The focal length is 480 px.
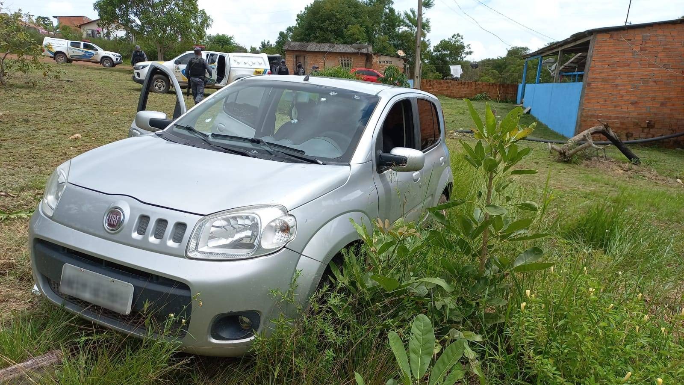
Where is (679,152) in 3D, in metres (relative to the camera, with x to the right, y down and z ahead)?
(9.27, -1.09, 13.07)

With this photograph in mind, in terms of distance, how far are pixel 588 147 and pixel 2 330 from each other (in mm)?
11256

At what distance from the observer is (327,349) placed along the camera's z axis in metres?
2.27

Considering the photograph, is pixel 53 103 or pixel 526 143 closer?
pixel 53 103

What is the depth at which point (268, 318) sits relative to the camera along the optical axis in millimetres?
2207

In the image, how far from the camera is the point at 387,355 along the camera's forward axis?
230 cm

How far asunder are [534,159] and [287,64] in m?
31.9

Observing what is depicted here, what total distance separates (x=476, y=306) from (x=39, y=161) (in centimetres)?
599

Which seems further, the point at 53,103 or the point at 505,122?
the point at 53,103

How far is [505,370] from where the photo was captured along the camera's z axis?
2.30 meters

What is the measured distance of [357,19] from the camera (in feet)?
187

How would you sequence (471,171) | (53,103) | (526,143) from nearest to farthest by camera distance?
(471,171) < (53,103) < (526,143)

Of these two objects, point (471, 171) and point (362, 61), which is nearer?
point (471, 171)

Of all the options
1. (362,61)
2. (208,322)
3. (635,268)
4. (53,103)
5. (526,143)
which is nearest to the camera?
(208,322)

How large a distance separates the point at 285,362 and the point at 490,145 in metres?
1.46

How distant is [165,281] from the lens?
2.16 metres

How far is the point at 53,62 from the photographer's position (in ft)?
95.7

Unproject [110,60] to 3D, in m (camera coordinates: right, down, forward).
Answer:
(-14.45, -8.20, 29.66)

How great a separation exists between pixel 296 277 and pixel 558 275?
5.22 ft

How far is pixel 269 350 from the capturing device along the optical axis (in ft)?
7.18

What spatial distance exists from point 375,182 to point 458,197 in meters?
2.21

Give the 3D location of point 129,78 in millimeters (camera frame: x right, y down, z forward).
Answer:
(-9959, -5335, 22250)

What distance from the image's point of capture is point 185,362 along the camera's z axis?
2.31m
